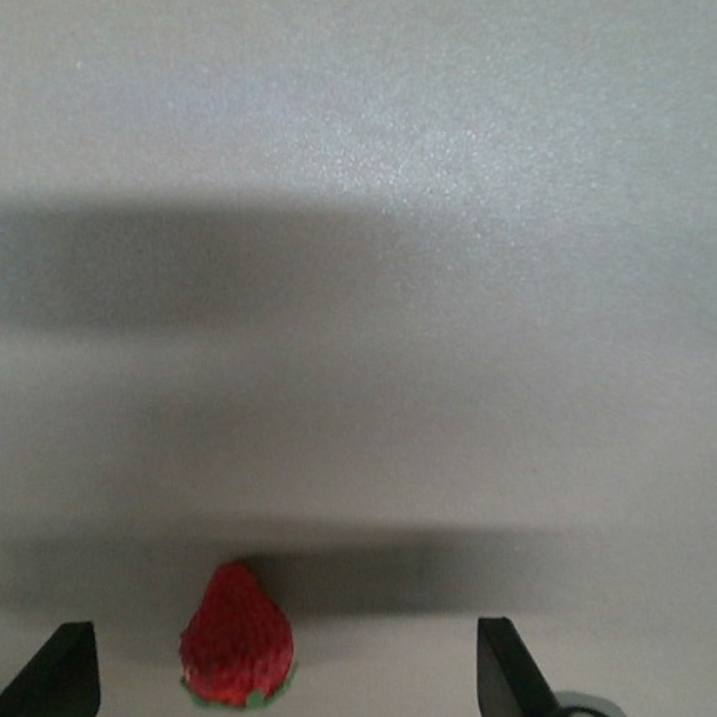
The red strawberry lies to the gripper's left.
